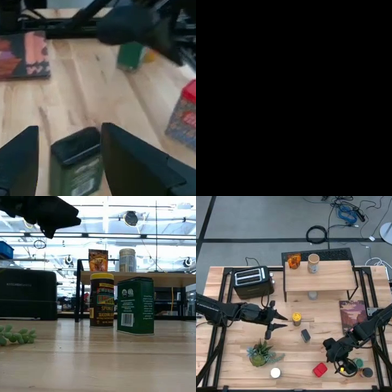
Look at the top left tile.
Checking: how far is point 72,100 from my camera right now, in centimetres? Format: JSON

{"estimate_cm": 43.4}

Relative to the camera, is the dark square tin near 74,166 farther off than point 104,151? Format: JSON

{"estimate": true}

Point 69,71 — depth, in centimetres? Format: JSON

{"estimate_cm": 49.7}

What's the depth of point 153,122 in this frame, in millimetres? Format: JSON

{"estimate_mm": 419}

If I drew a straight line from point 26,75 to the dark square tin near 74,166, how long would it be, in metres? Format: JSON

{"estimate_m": 0.256}

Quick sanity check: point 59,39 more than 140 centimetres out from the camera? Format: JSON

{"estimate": false}

